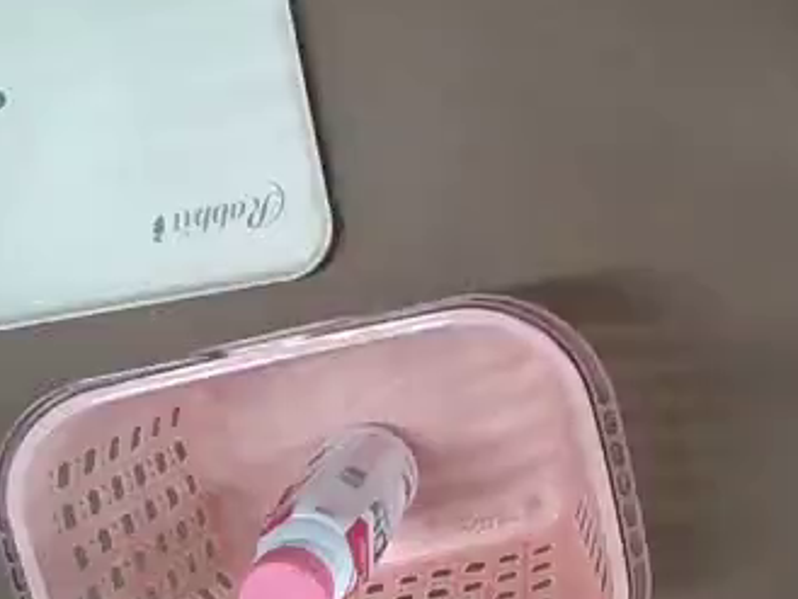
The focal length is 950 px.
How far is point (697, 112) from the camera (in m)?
0.576
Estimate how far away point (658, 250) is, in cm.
58.9
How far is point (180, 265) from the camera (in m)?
0.590
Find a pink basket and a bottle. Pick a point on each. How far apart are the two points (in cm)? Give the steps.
Pink basket: pixel (137, 483), depth ≈ 53.5 cm
Bottle: pixel (331, 527), depth ≈ 44.5 cm
Difference across the image ≈ 13.2 cm
Depth difference = 53.5 − 44.5 = 9.0 cm
Straight-line distance = √(difference across the image² + depth difference²) = √(13.2² + 9.0²) = 16.0 cm
